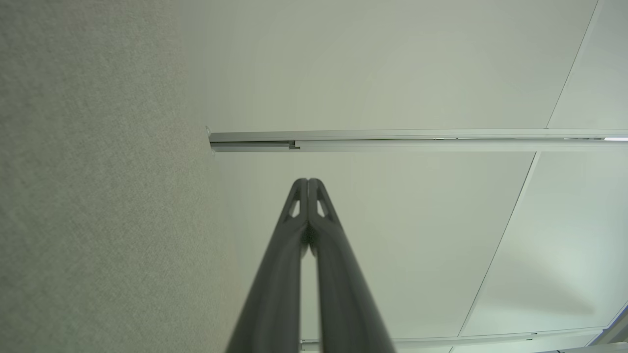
In this image, the depth of pixel <217, 335> is roughly 386mm.
Given pixel <398, 277> and pixel <583, 90>, the farther one from the lens is pixel <398, 277>.
Measured from the camera, pixel <515, 287> is 1011mm away.
The estimated depth of pixel <391, 114> from the camera is 702mm.
In this image, the depth of pixel <444, 292> is roughly 1026mm.
Pixel <399, 209> lies at roughly 848mm from the camera.
